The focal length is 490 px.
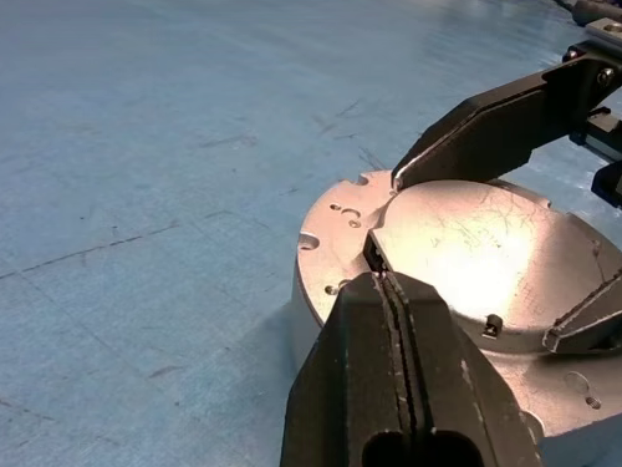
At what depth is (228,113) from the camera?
0.878 feet

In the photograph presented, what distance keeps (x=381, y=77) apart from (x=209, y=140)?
0.571 ft

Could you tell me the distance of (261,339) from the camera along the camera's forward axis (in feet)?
0.46

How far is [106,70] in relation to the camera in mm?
290

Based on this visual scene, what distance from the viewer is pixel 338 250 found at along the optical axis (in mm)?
123

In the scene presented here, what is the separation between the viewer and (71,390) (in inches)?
4.69

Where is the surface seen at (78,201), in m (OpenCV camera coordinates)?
(-0.084, -0.012, 0.183)

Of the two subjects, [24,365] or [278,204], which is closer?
[24,365]

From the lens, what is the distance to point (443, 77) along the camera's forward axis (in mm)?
390

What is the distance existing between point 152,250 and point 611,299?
0.438 feet

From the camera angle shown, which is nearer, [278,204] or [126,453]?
[126,453]

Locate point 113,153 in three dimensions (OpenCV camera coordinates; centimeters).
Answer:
(-8.3, -3.4, 21.4)

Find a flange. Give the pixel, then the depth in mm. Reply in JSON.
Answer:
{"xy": [338, 216], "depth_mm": 135}

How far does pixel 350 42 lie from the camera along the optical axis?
427 mm

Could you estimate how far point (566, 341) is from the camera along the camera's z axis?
9.6 centimetres

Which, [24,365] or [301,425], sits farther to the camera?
[24,365]

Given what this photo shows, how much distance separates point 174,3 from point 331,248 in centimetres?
39.5
